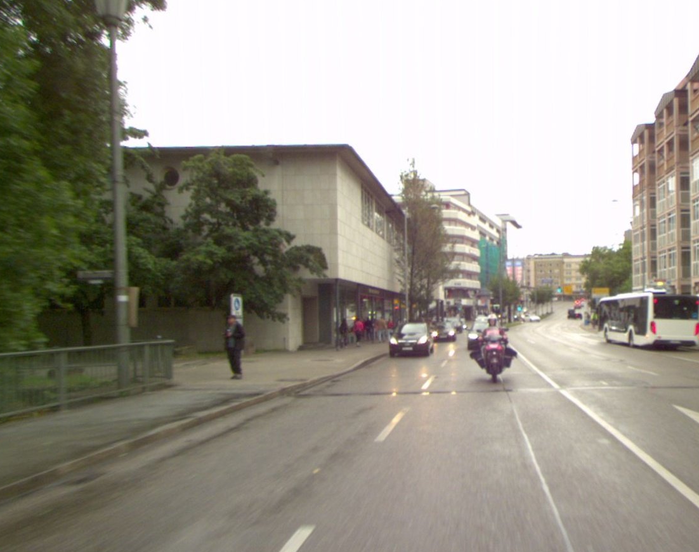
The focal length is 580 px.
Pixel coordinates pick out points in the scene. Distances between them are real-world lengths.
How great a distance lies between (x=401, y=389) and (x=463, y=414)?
4.17 m

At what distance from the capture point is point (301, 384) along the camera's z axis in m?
15.0

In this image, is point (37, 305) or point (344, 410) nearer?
point (344, 410)

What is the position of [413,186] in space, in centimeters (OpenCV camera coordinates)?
(509, -670, 4421)

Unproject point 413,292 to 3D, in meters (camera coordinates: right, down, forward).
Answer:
(5.19, 1.27, 44.52)

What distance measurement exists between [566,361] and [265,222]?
53.0 feet

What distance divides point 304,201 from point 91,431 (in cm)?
2042

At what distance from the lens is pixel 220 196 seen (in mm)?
25470

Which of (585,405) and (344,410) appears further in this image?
(344,410)

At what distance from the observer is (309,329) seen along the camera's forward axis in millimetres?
33277

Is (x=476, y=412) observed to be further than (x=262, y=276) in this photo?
No

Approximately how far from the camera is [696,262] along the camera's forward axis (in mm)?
34756

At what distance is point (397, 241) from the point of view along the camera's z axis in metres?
46.4

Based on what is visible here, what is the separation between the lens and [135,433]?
900 cm

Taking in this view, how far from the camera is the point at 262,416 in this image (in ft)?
36.2

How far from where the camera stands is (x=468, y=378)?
1561 cm

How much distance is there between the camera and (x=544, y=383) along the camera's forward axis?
1346 centimetres

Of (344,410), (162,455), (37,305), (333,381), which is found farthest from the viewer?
(333,381)

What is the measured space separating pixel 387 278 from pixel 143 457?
3410 cm

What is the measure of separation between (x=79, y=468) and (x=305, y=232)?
22101mm

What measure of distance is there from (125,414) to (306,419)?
3069 mm

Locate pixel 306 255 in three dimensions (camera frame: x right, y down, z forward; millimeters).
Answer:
(-1672, -903, 27719)

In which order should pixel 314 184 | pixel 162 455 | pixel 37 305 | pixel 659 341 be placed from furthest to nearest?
pixel 314 184 → pixel 659 341 → pixel 37 305 → pixel 162 455
